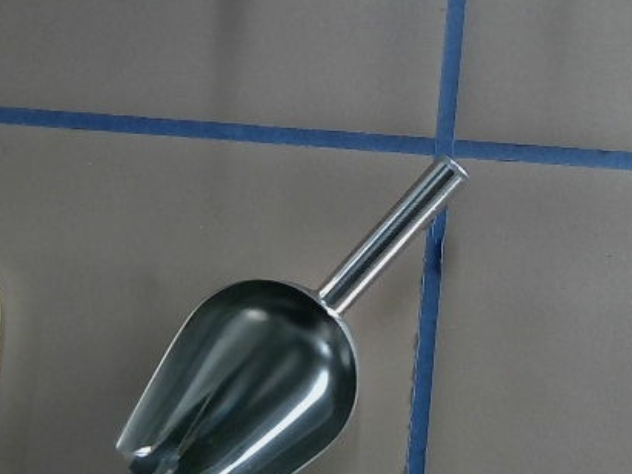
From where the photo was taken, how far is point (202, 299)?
0.412 metres

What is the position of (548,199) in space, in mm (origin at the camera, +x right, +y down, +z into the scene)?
(130, -21, 394)

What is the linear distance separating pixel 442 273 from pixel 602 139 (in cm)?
11.7

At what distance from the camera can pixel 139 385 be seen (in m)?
0.409

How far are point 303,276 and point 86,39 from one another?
0.193 metres

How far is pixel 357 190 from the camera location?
40.8 centimetres

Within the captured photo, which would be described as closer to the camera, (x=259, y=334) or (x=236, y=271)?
(x=259, y=334)

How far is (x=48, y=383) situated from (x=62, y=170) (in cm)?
12.5

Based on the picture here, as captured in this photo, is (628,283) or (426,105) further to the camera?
(426,105)

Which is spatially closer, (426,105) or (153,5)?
(426,105)

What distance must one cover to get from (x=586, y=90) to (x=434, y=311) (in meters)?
0.152

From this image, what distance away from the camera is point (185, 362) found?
1.230ft

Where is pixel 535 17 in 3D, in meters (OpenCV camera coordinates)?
(0.126, -0.126, 0.407)

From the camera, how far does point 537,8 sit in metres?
0.408

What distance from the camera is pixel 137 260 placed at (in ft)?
1.373

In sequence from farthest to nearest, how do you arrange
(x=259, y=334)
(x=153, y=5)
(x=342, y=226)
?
(x=153, y=5) > (x=342, y=226) > (x=259, y=334)

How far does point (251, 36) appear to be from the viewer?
0.427 m

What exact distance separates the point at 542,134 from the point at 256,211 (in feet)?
0.553

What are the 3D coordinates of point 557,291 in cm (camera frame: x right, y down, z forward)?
(13.4, 3.0, 38.7)

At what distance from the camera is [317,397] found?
36.4 cm

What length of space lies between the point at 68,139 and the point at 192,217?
0.089 m

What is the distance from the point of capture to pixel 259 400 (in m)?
0.369

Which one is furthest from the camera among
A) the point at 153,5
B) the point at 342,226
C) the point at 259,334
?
the point at 153,5
